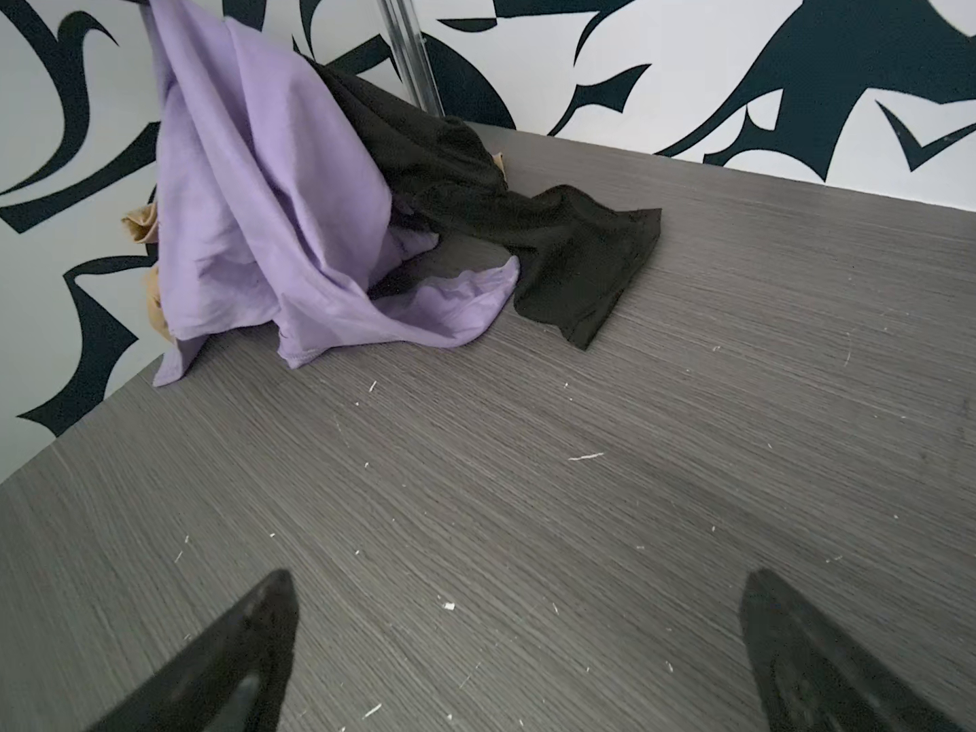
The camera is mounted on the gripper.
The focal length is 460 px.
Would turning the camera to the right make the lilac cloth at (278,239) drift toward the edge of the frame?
yes
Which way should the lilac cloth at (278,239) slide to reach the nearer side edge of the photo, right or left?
left
